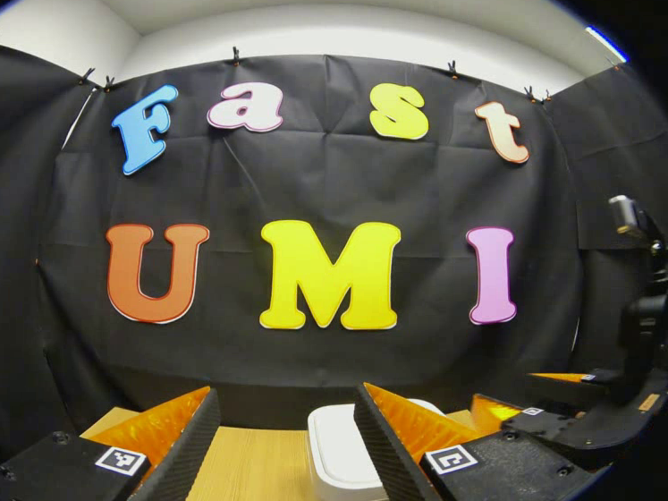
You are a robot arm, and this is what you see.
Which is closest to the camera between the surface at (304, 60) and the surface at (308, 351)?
the surface at (308, 351)
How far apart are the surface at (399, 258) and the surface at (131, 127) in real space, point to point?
89.5 centimeters
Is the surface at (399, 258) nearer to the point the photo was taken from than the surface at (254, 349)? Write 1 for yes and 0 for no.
0
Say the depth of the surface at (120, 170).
63.0 centimeters
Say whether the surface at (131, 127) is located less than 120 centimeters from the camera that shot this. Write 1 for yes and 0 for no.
1
